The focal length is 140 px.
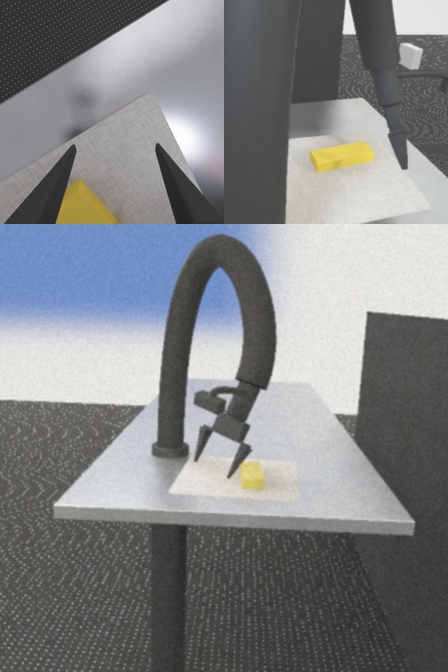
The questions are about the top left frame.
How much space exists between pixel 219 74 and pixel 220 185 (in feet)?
0.596

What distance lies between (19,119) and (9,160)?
0.158 ft

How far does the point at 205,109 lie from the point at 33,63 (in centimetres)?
85.2

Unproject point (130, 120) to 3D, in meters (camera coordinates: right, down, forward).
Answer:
(0.024, 0.011, 0.179)

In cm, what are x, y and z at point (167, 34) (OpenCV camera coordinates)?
(7.3, -10.1, 17.8)

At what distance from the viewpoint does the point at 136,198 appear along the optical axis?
193 mm

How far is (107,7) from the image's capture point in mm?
815

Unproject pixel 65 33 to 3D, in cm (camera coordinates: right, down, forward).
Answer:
(-25.9, -44.0, 79.1)

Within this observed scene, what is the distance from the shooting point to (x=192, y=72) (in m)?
0.191

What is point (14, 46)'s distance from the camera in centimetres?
75.5

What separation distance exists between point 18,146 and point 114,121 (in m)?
0.114

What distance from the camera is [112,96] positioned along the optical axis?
17.4 cm

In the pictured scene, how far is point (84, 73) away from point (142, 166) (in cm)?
14.4

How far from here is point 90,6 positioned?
0.799m

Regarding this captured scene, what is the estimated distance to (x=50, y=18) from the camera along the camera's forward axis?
770mm

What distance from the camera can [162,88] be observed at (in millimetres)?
185

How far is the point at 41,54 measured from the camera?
30.73 inches
